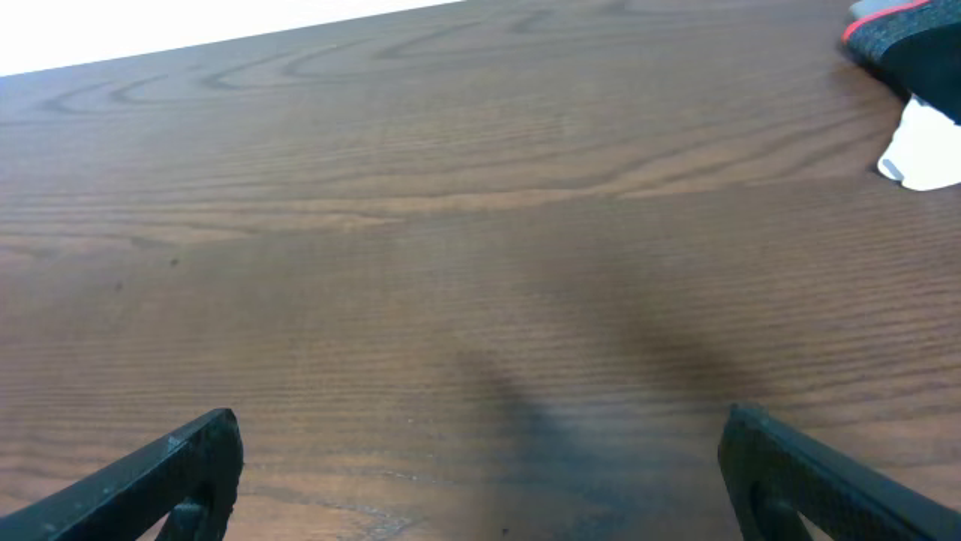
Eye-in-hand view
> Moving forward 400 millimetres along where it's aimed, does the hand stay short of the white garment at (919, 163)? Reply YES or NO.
NO.
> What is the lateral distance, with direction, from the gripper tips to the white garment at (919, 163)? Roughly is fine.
Right by 251 millimetres.
